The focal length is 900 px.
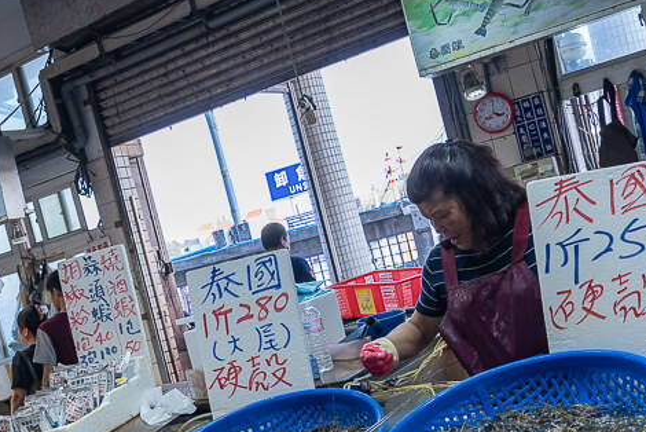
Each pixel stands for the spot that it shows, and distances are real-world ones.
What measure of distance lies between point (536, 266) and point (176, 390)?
66.9 inches

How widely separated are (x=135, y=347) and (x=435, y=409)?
107 inches

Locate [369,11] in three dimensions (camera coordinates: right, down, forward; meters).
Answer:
(0.30, -1.40, 6.41)

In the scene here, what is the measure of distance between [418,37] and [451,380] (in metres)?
3.59

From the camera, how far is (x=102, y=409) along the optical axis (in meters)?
3.31

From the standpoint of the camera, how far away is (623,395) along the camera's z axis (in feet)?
6.72

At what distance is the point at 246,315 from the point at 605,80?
4023 mm

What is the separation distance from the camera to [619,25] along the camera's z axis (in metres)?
6.07

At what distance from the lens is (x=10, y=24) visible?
321 inches

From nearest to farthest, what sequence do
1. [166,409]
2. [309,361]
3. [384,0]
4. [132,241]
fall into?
[309,361], [166,409], [384,0], [132,241]

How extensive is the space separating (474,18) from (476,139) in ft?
2.66

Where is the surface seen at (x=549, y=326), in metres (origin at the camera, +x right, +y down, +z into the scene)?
(0.55, 0.28, 2.28)

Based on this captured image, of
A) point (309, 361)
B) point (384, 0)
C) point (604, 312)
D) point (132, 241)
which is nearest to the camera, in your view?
point (604, 312)

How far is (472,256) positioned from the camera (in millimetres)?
2828

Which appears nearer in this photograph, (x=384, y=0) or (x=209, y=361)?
(x=209, y=361)

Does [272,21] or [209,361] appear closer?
[209,361]

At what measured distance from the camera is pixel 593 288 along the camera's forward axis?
87.3 inches

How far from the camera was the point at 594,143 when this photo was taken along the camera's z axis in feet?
20.1

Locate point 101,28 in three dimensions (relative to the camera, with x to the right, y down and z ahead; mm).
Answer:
(-1864, -1568, 7484)

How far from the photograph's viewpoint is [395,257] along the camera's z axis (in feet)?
61.8

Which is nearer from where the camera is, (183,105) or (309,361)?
(309,361)

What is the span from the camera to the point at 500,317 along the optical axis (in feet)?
8.56

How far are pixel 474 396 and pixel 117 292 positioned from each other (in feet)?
9.40
